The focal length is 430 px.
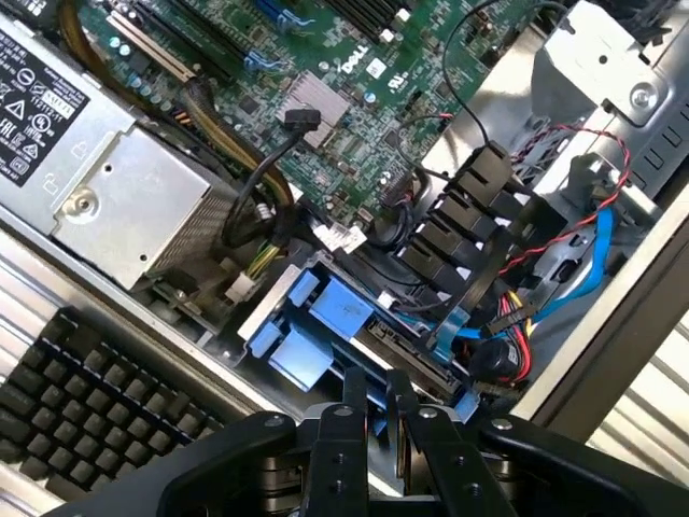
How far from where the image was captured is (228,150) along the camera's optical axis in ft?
0.854

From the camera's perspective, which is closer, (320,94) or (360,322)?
(360,322)

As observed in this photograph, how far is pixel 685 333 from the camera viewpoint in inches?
15.91

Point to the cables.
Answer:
(515, 347)

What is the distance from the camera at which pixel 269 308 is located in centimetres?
21.0

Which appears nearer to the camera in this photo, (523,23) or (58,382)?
(58,382)

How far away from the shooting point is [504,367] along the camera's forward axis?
236 mm

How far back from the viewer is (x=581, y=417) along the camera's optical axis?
0.212 meters

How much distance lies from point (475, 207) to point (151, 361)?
0.944 ft

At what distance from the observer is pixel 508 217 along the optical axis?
0.276 meters

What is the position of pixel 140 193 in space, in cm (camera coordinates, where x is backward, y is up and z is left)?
(-19.2, 3.2, 9.3)

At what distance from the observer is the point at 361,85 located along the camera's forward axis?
0.344 metres

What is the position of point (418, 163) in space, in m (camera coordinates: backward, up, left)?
(-0.351, 0.083, -0.061)

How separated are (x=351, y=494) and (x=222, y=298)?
178mm

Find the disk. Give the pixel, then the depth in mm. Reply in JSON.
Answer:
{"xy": [341, 313], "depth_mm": 213}

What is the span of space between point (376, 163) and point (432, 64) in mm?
94

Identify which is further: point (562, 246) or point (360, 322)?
point (562, 246)

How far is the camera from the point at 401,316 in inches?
10.57

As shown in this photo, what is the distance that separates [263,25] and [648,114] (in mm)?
287
